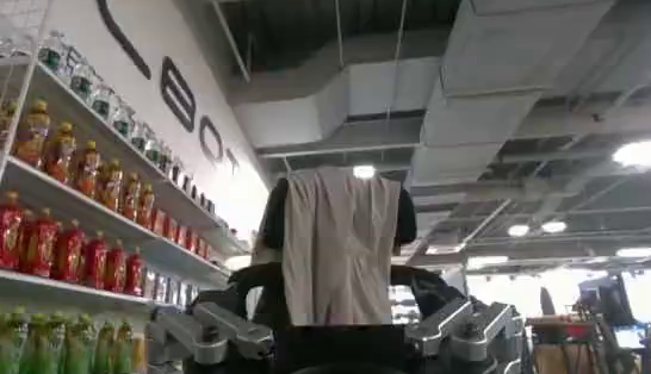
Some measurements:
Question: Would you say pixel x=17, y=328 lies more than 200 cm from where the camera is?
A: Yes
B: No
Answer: B: No

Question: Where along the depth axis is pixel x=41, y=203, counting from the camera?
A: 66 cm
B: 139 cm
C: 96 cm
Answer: C: 96 cm

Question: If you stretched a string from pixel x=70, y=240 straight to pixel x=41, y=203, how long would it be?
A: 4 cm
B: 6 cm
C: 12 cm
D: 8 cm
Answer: C: 12 cm

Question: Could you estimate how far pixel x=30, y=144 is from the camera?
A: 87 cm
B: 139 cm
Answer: A: 87 cm

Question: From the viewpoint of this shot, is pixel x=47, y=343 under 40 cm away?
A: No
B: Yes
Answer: A: No

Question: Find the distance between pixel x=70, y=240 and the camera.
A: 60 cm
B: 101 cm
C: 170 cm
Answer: B: 101 cm

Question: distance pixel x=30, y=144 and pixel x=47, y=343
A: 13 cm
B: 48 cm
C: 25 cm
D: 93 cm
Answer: B: 48 cm

